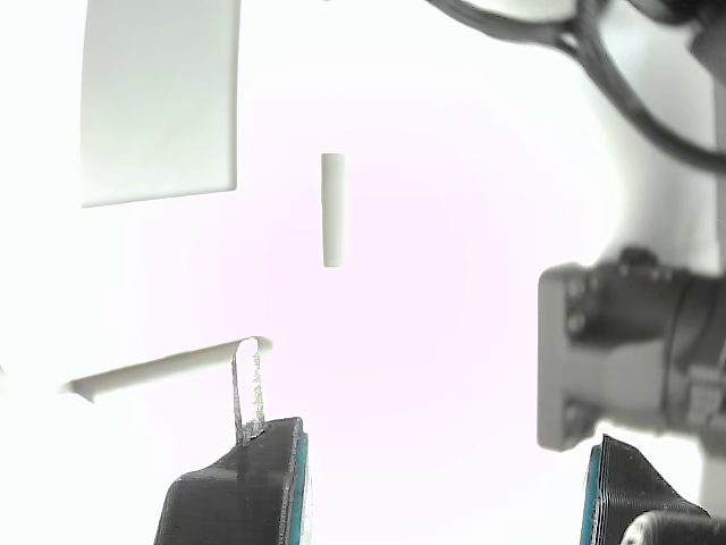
Could you check which is nearer to the camera, the surface at 617,228 or the surface at 110,341?
the surface at 110,341
I'd like the distance from the camera to the surface at 129,40.
282mm
I'd like the distance from the camera to the surface at 56,309.
275mm
I'm wondering how far the surface at 617,228 is from the surface at 56,309.
499mm
From this vantage point, how far off is the surface at 207,256?
320mm
Please compute the straight-line distance between the surface at 129,40 and the surface at 284,87.
81mm
What is the depth value of the surface at 183,308?
315mm
